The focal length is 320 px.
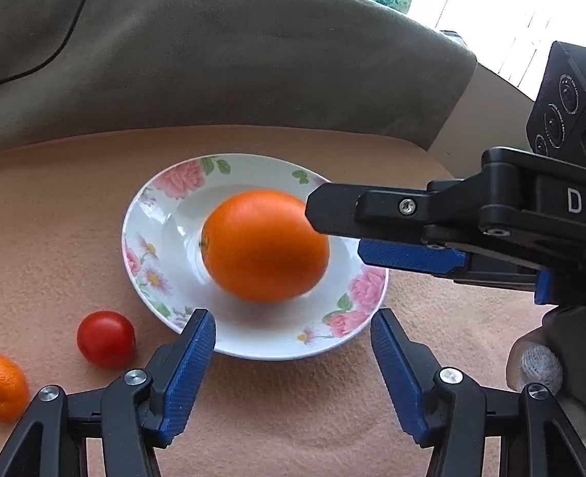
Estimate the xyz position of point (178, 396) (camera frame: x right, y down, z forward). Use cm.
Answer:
(-3.1, 4.2, 7.3)

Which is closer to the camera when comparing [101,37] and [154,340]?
[154,340]

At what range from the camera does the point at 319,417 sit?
15.4cm

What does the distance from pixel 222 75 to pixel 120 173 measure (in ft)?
0.42

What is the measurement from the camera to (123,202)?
223 millimetres

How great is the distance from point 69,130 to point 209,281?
0.662 feet

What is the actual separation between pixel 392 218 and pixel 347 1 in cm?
28.3

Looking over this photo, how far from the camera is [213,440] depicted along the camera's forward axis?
5.15 inches

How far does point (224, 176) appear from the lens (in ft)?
0.82

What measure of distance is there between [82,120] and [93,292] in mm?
164

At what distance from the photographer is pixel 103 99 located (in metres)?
0.22

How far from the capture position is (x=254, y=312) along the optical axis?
0.603 ft

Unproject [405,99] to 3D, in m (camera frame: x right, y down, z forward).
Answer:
(0.153, -0.188, 0.379)

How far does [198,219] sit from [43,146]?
18.6cm

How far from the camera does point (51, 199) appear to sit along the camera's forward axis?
0.20 metres

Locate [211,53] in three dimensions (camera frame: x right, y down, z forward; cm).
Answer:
(-7.2, -16.3, 23.9)

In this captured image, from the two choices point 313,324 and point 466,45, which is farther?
point 466,45

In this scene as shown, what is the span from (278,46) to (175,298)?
0.24m

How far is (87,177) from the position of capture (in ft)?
0.74

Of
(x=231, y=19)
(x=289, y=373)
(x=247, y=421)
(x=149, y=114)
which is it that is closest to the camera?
(x=247, y=421)

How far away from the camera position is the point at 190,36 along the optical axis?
0.711 feet

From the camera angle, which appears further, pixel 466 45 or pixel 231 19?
pixel 466 45

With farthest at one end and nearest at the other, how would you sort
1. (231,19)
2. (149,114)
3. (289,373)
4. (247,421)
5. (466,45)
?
(466,45), (149,114), (231,19), (289,373), (247,421)
